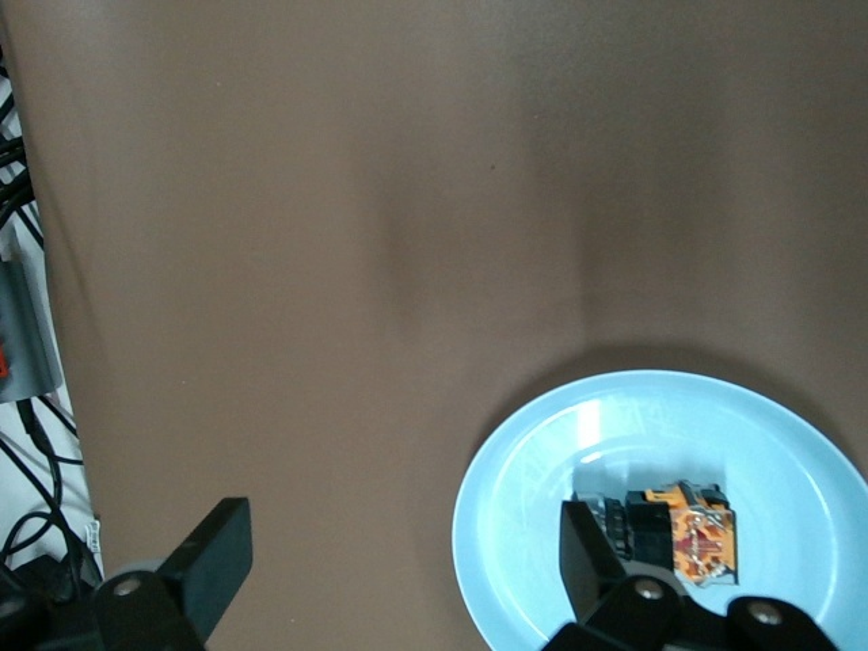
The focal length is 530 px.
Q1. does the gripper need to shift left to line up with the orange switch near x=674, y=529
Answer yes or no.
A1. No.

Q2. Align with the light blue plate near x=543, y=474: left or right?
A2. Right, as far as I can tell.

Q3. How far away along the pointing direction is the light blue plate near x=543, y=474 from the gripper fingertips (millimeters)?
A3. About 94mm along the axis.

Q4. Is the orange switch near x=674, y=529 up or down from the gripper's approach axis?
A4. You'd move down.

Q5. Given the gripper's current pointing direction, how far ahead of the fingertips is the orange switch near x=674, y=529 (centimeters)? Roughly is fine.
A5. About 6cm.

